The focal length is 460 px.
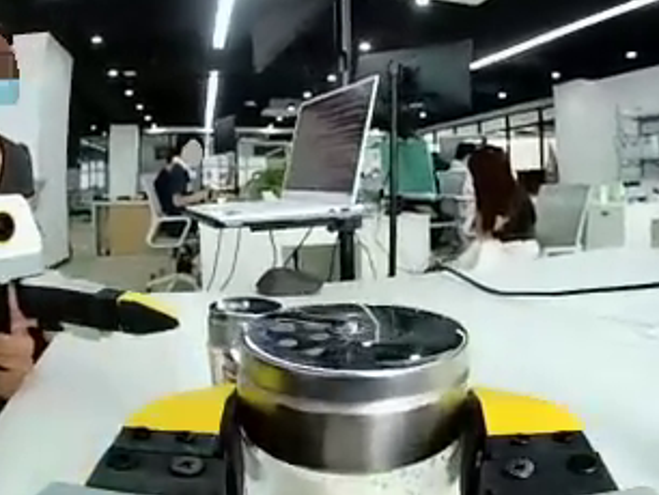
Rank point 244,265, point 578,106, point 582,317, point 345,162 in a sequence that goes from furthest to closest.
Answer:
point 578,106, point 244,265, point 345,162, point 582,317

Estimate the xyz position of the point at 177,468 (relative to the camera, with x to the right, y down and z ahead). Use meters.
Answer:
(-0.027, 0.039, 0.070)

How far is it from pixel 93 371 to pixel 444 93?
6.213 ft

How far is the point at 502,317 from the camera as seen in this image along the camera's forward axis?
20.01 inches

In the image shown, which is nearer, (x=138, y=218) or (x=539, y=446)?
(x=539, y=446)

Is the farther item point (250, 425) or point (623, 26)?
point (623, 26)

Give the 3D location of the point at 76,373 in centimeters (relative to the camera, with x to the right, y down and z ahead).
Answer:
(-21.7, 11.4, 33.9)

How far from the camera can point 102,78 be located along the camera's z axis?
5.678m

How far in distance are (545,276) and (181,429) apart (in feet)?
2.448

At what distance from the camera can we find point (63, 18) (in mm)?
3980

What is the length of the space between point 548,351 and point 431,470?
0.344 meters

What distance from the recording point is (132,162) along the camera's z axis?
6.128 m

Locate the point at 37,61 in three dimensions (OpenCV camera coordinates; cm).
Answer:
(-319.3, -187.4, 386.4)

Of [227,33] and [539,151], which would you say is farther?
[539,151]

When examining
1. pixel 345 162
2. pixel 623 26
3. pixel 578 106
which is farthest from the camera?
pixel 578 106

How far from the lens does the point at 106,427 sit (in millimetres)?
259

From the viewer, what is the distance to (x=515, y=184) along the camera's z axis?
2119mm

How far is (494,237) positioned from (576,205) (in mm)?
533

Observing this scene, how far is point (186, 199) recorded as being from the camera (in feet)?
11.927

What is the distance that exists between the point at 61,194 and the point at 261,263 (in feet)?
13.317

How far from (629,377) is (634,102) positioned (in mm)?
5572

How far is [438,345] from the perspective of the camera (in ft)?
0.330

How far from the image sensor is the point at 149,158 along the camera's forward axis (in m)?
6.173
